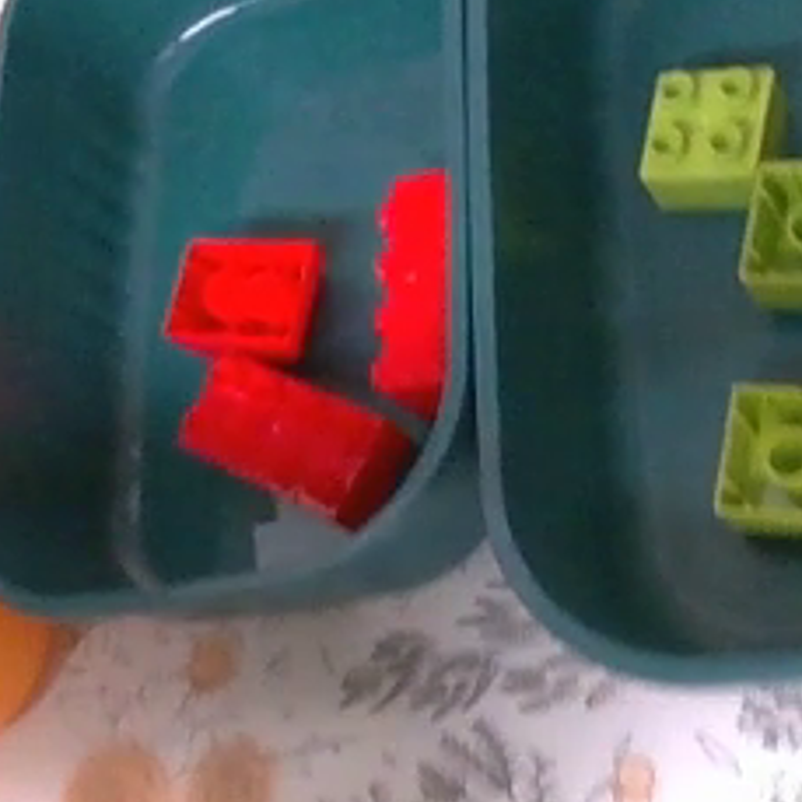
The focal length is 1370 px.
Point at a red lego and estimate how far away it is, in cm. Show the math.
Position in the image: (267, 429)
Opposite edges: (272, 493), (320, 391)
Apparent size = √((320 - 272)² + (493 - 391)²) = 113 px
Physical size ≈ 3.2 cm
Depth = focal length · physical size / apparent size = 1370 · 3.2 / 113 = 38.8 cm
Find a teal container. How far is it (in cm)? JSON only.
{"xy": [229, 61], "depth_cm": 47.3}
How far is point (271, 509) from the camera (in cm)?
40.8
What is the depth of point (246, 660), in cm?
40.1
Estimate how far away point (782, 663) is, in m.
0.26
